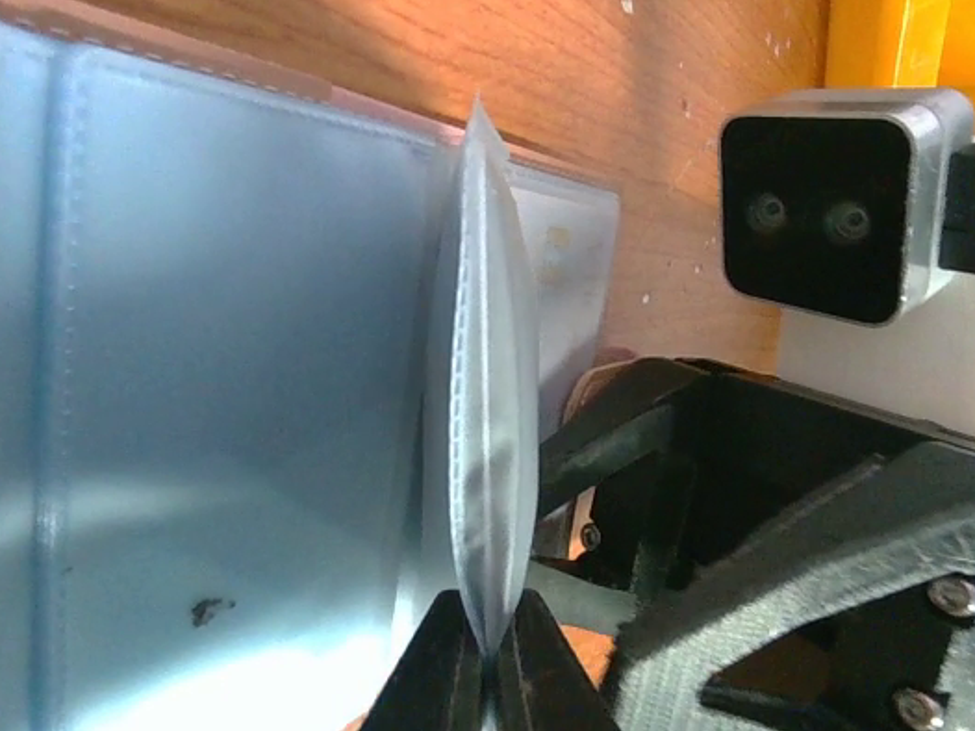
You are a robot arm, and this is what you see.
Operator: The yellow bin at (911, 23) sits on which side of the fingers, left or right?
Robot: Right.
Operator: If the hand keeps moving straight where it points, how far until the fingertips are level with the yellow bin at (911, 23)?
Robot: Around 23 centimetres.
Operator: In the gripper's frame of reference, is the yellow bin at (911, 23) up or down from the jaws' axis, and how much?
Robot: 8 centimetres up.
